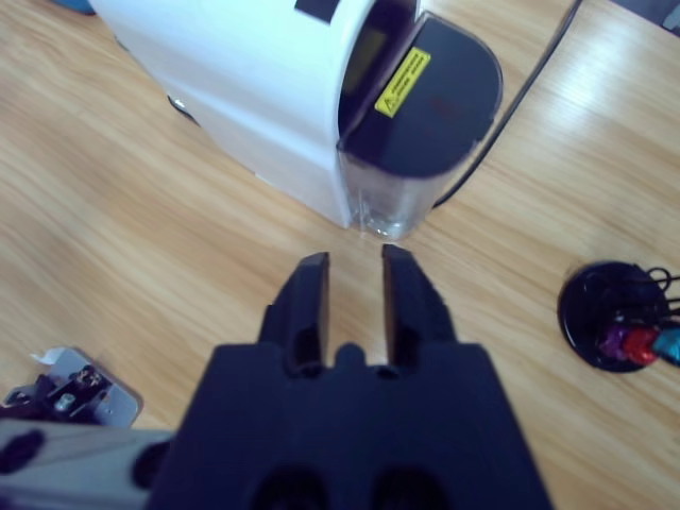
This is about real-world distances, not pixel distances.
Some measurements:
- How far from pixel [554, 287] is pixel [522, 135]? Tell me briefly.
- ~0.172 metres
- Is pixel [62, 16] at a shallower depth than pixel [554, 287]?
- no
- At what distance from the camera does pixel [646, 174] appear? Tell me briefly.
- Roughly 0.337 metres.
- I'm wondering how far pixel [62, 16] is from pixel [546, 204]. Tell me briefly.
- Roughly 0.689 metres in a straight line.
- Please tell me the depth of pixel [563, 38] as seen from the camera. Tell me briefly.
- Depth: 0.366 metres.
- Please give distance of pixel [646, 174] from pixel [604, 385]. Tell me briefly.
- Estimated: 0.232 metres.
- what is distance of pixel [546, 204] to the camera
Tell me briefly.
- 0.339 metres or so.
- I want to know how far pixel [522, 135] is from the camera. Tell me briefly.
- The depth is 0.352 metres.
